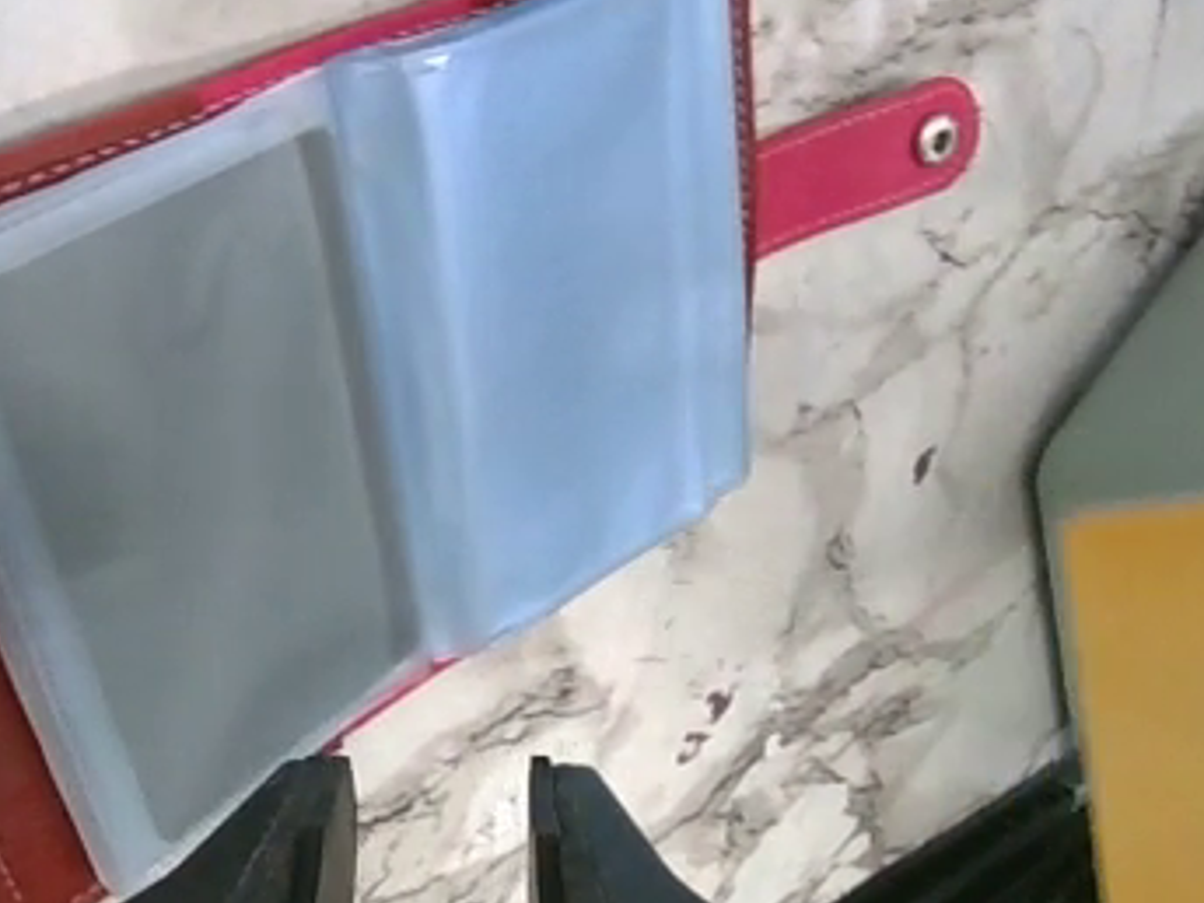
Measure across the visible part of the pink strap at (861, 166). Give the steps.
True span ≈ 2.1 cm
Endpoints: (840, 108), (878, 210)
Apparent span = √((878 - 840)² + (210 - 108)²) = 109 px
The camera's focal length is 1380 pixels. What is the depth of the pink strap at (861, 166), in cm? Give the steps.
Depth = focal length · true span / apparent span = 1380 · 2.1 / 109 = 26.6 cm
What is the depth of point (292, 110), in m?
0.17
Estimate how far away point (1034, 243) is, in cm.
32.1
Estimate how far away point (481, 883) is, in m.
0.27
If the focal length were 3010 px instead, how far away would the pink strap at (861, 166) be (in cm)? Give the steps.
Depth = focal length · true span / apparent span = 3010 · 2.1 / 109 = 58.0 cm
